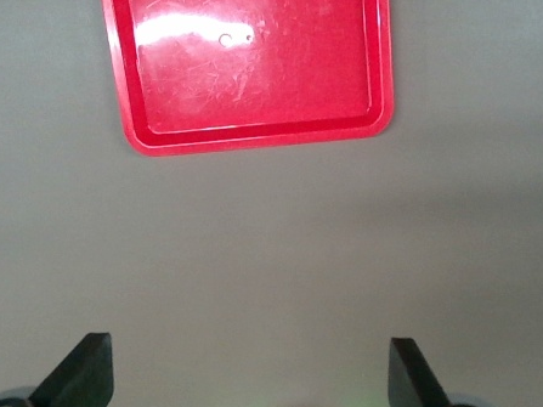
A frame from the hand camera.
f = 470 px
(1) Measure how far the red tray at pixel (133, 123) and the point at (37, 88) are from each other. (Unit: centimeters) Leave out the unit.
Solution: 14
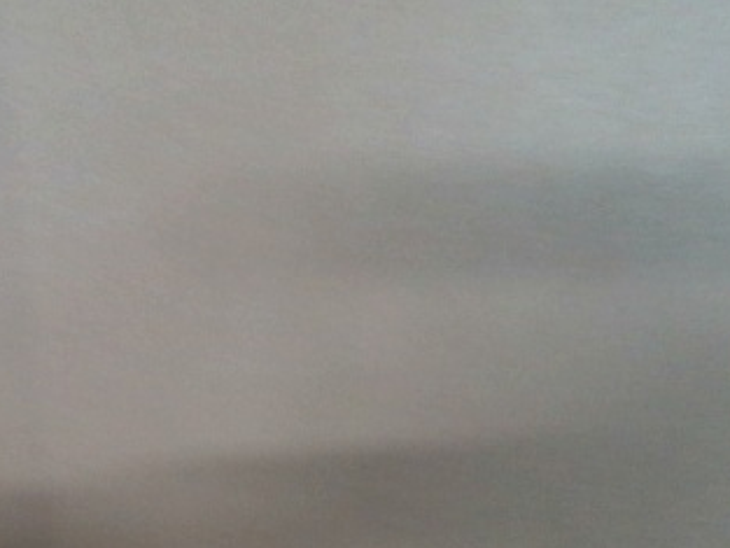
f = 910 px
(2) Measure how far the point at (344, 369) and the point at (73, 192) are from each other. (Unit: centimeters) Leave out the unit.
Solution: 10
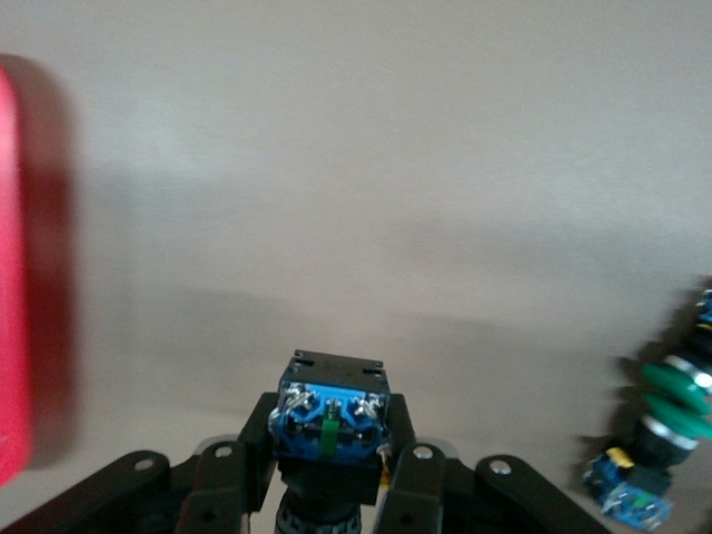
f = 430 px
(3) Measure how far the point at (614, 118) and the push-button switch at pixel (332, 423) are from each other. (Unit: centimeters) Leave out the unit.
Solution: 23
